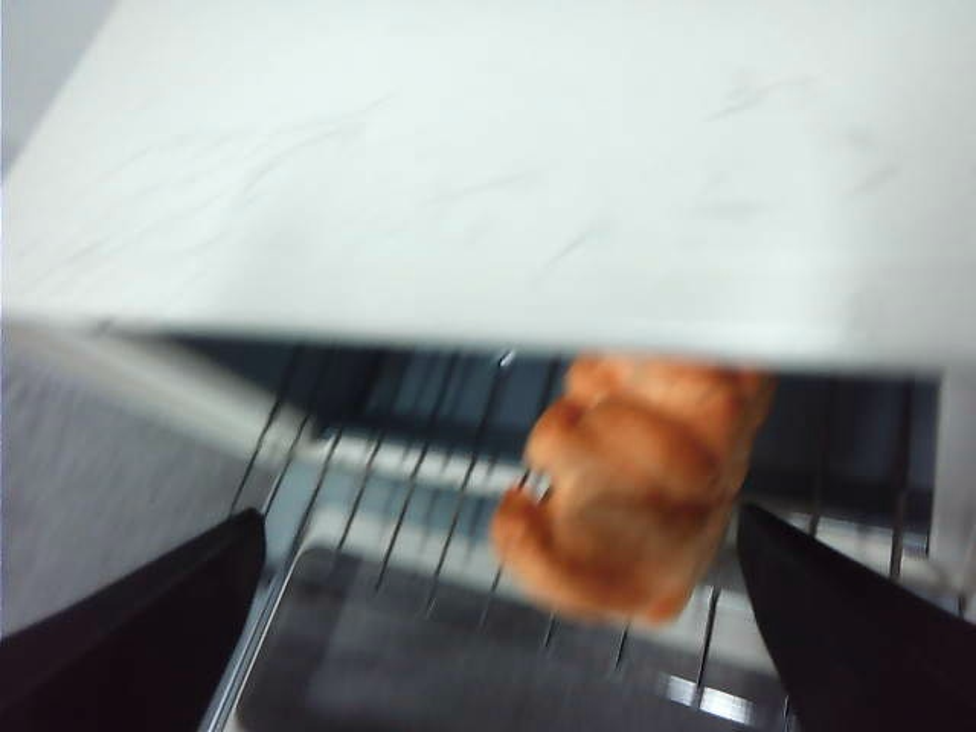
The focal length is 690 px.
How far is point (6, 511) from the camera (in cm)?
52.0
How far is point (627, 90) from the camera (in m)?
0.113
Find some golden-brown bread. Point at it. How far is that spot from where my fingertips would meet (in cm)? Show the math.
Where the fingertips would meet: pixel (505, 528), depth ≈ 12.3 cm
Golden-brown bread: pixel (642, 449), depth ≈ 17.8 cm
Forward = object depth - fingertip depth = 17.8 - 12.3 = 5.5 cm
Right of the fingertips ≈ 3.6 cm
Down from the fingertips ≈ -0.7 cm
Total distance = √(forward² + right² + down²) = √(5.5² + 3.6² + (-0.7)²) = 6.6 cm
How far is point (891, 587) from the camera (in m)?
0.090
